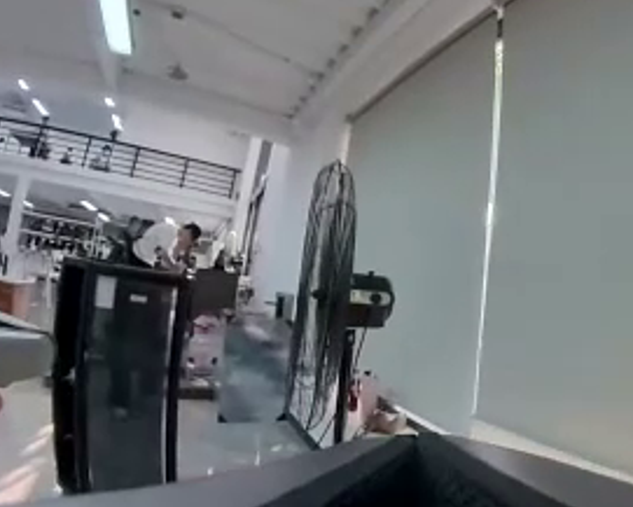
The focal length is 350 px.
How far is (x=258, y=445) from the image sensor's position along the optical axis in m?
2.264

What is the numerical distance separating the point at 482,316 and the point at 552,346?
1.086ft

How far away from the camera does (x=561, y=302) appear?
35.95 inches

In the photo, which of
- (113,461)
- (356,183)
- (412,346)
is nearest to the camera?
(113,461)

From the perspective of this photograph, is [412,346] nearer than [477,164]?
No

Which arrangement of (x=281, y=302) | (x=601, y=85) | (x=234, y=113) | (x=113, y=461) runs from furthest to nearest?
1. (x=234, y=113)
2. (x=281, y=302)
3. (x=113, y=461)
4. (x=601, y=85)

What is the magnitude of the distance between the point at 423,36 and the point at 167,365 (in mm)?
2166

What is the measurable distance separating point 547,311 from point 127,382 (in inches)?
60.17

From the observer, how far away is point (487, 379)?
1.147 m

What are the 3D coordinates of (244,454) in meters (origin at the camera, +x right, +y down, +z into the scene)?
(-0.503, 1.242, 2.101)

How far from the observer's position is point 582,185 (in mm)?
899

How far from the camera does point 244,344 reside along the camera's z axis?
2.686 meters

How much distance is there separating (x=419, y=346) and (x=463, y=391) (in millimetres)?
352

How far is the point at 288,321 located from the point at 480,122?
6.659 ft

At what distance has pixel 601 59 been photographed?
2.824 feet

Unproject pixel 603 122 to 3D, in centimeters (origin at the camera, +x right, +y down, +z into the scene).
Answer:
(88.7, -43.8, 84.3)

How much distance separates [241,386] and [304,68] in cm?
266.3

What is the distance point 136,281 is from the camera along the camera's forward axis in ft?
4.321

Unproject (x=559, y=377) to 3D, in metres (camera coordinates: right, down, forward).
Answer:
(0.721, 0.389, 0.869)

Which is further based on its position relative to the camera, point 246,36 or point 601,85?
point 246,36

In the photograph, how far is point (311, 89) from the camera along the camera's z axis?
10.766 ft

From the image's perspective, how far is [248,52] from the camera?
112.74 inches

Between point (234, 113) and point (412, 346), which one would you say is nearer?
point (412, 346)
